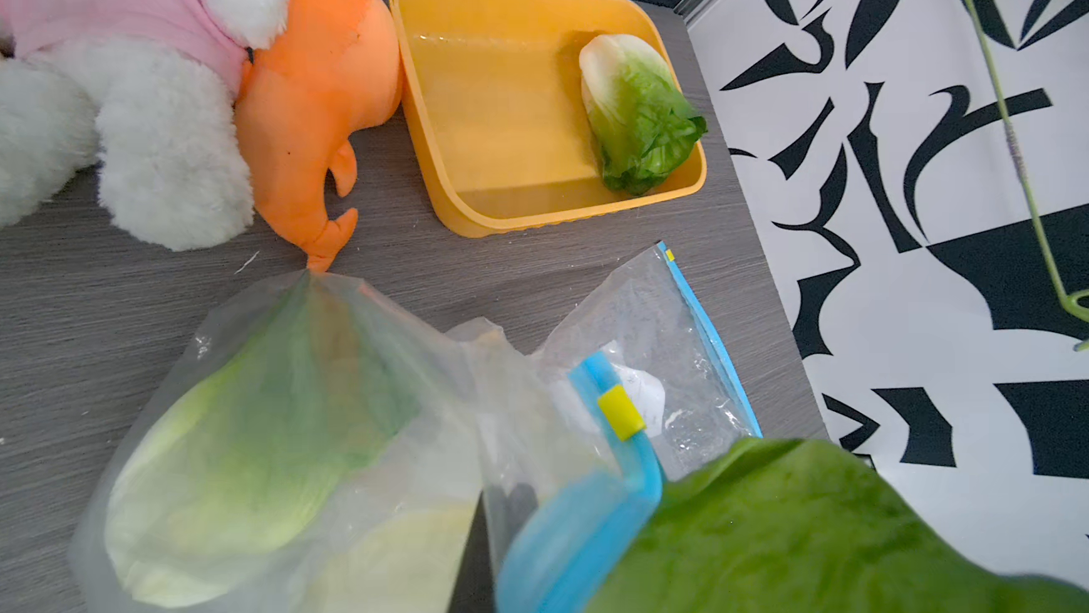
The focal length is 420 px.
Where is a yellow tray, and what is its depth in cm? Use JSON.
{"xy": [494, 32], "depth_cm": 48.0}
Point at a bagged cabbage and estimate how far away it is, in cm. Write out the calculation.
Pixel: (648, 129)
Edges: (584, 47), (670, 174)
Apparent size = sqrt((670 - 584)^2 + (174 - 47)^2) = 153 px
True size ≈ 17.0 cm
Distance from the camera = focal length * true size / apparent size = 420 * 17.0 / 153 = 46.7 cm
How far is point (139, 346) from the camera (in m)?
0.283
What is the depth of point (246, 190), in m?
0.245
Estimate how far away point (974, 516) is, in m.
0.530
